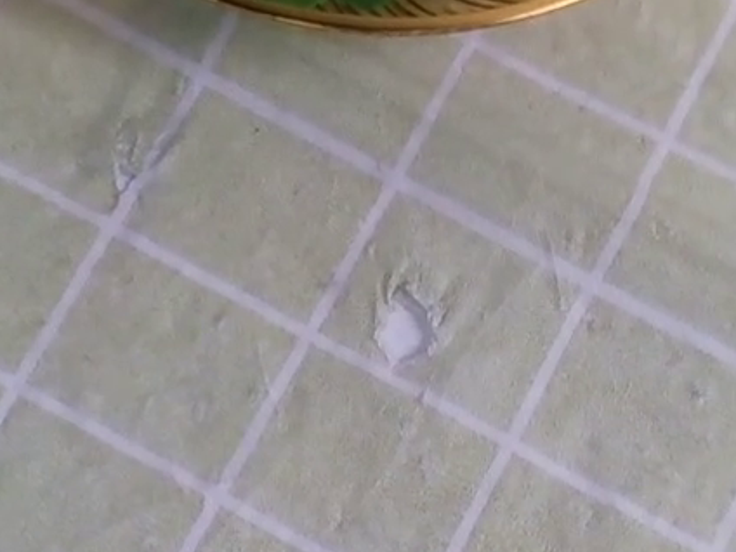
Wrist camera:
Input: is the spot at pixel (224, 96) closer than 84 centimetres to the camera
True or false?
Output: True.
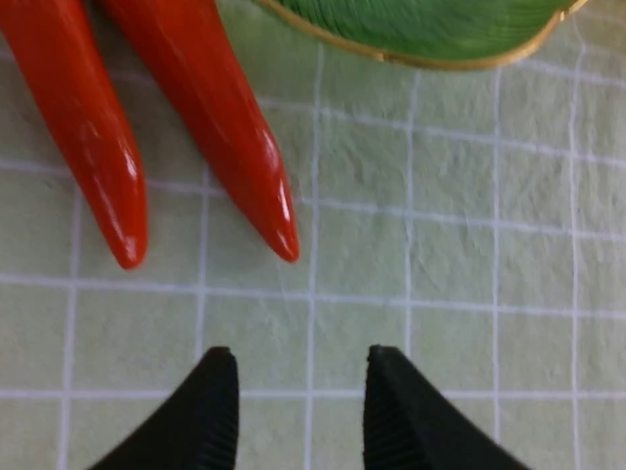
Input: is the spot at pixel (297, 75) closer than 40 centimetres to the camera
True or false?
Output: True.
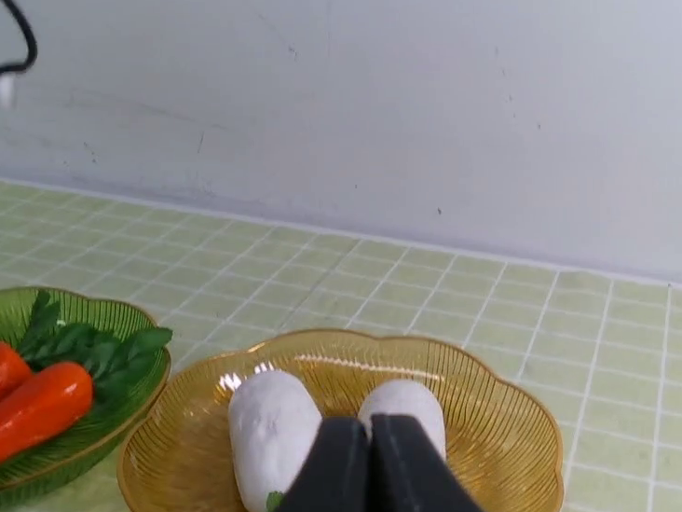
Input: is the spot at pixel (13, 25) closer than 60 centimetres to the camera
True or false?
Output: False.
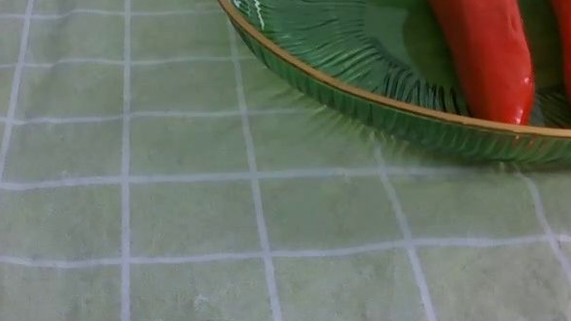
Input: is the spot at pixel (525, 71) closer than 59 centimetres to the camera
True or false?
Output: True.
